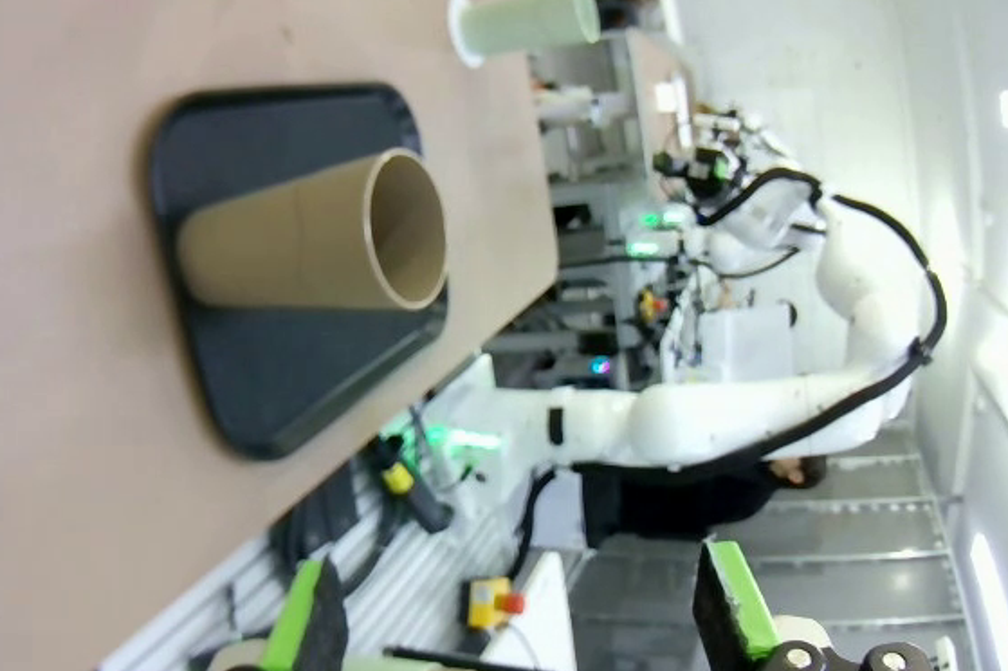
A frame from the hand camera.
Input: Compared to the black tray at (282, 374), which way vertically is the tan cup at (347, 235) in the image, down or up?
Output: Up.
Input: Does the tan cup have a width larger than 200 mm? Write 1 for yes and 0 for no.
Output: 0
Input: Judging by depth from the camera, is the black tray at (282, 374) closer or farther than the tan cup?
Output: Farther.
